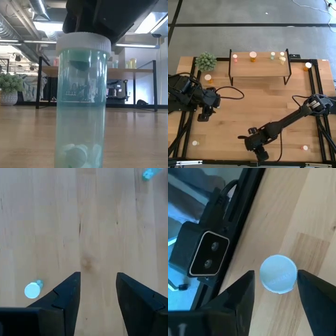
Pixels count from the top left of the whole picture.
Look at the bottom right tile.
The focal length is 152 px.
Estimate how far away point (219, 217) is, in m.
0.151
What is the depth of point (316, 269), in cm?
15.7
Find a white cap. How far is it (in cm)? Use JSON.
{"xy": [278, 275], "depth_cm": 10.6}
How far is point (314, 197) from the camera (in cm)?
16.4
